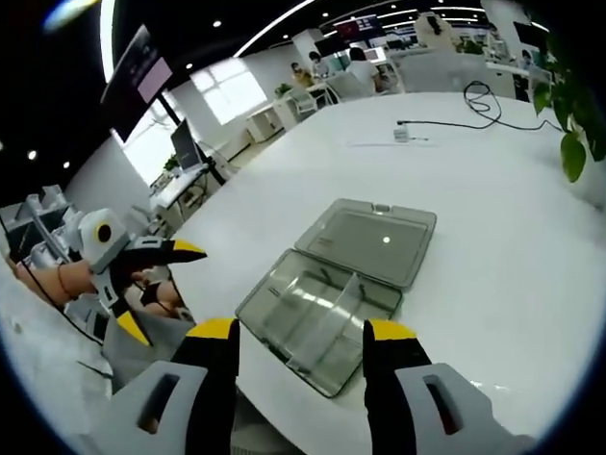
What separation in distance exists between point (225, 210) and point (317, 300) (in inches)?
18.27

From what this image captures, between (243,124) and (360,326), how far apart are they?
18.183 ft

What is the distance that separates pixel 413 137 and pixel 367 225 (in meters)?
0.34

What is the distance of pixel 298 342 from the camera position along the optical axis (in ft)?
0.71

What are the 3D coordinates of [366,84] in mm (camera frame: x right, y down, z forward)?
(631, -1416, 1572)

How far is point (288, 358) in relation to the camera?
0.17 meters

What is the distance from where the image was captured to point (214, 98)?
4049mm

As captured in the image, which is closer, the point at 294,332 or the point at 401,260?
the point at 401,260

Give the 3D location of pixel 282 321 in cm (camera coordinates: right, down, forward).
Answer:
(-2.7, 12.4, 24.7)

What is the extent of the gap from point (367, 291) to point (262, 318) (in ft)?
0.49

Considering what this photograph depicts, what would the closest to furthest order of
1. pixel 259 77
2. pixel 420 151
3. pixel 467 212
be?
pixel 467 212, pixel 420 151, pixel 259 77

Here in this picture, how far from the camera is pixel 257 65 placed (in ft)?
14.29

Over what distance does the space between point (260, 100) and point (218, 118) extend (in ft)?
4.25

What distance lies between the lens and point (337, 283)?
0.822 ft

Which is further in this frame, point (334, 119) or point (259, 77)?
point (259, 77)

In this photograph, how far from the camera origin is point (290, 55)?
185.43 inches

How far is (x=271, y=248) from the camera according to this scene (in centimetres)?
36.9

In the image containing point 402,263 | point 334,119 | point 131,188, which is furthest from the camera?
point 131,188

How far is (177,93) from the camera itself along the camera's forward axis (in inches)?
135.65

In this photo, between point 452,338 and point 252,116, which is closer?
point 452,338

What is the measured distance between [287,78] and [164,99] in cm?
574.7

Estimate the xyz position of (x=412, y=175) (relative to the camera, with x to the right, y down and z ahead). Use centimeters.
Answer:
(20.7, -9.9, 33.8)

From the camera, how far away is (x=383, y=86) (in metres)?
1.63
